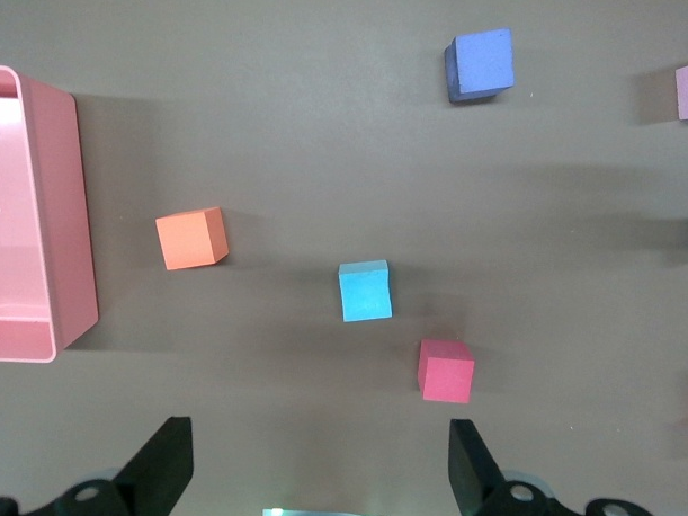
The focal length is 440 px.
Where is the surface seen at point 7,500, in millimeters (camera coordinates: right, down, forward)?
(-77, 56, 100)

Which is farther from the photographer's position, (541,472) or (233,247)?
(541,472)

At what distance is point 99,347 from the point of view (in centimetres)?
61.4

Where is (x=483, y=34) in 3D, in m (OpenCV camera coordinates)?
(0.148, -0.236, 0.459)

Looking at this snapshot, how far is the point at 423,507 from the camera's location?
0.652 metres

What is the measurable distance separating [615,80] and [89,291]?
0.716 meters

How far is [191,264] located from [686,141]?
2.044 feet

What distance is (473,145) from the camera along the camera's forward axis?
0.541 metres

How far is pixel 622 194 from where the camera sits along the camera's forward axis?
0.547 metres

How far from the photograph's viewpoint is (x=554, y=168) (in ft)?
1.782

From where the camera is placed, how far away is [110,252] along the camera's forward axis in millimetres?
585

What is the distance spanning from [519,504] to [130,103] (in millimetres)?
595

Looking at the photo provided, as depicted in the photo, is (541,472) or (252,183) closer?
(252,183)

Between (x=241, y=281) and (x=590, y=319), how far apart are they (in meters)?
0.475

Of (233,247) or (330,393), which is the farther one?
(330,393)

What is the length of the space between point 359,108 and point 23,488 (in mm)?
751

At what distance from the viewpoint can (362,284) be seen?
517mm

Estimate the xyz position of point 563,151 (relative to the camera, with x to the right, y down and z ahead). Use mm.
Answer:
(274, -133, 539)

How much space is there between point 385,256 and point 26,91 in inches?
17.23

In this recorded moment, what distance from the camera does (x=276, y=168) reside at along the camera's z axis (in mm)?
555

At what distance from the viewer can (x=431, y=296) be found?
1.914ft
